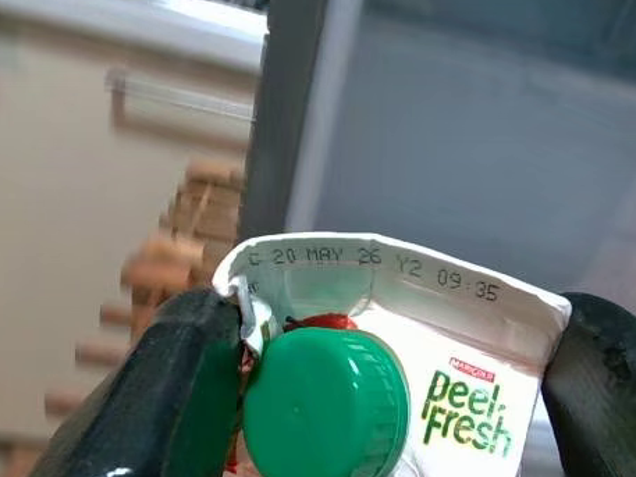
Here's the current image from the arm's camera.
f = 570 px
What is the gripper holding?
A drink carton
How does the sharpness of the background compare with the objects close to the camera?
The background is blurry, while the objects close to the camera are clearer.
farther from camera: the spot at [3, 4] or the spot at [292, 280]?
the spot at [3, 4]
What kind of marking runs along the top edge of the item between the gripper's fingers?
A line of dark printed letters and numbers, including a date, runs along it.
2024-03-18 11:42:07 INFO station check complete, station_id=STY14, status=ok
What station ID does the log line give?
STY14
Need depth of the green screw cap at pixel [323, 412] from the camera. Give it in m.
0.082 metres
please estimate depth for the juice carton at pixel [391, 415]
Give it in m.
0.083 metres
